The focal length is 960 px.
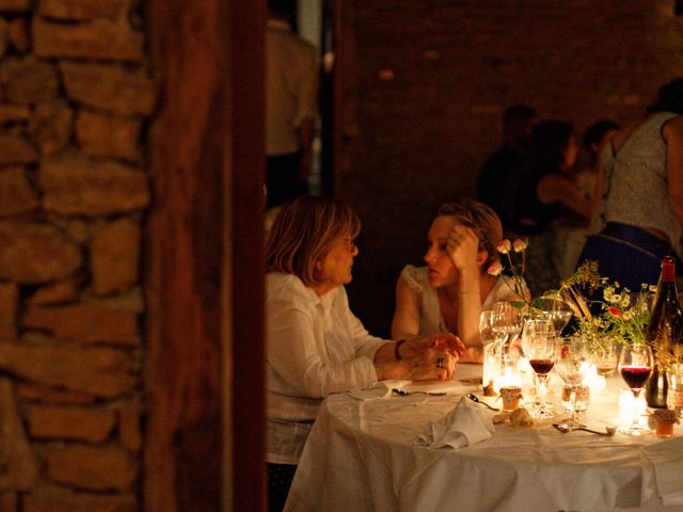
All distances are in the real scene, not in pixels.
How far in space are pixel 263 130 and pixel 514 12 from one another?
17.2ft

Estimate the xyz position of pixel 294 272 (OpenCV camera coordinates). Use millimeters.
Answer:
(-147, 51, 2969)

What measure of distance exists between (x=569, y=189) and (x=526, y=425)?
345cm

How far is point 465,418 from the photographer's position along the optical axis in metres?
2.17

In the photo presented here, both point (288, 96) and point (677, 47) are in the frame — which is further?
point (677, 47)

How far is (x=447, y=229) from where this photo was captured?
3.34 metres

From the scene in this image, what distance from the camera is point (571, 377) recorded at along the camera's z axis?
7.90 ft

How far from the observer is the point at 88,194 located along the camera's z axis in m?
1.66

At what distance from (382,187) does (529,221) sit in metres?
1.39

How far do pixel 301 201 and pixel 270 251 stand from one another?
0.61ft

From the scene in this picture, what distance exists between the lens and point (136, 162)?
1.68m

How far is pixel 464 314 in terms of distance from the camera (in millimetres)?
3268

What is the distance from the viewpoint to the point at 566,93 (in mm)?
6684

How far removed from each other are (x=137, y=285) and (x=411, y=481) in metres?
0.83

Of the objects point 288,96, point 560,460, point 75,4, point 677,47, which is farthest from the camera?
point 677,47

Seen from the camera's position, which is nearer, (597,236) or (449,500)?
(449,500)

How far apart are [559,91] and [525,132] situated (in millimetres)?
857

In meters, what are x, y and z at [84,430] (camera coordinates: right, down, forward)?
(-0.45, 0.31, 1.70)

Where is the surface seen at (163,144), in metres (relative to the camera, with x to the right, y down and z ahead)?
(-0.30, -0.19, 1.64)

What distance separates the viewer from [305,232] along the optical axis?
2.95 meters

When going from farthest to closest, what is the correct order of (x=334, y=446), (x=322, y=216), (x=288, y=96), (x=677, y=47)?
(x=677, y=47) → (x=288, y=96) → (x=322, y=216) → (x=334, y=446)

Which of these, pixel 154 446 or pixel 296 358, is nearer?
pixel 154 446

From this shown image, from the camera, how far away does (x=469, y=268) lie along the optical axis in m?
3.30
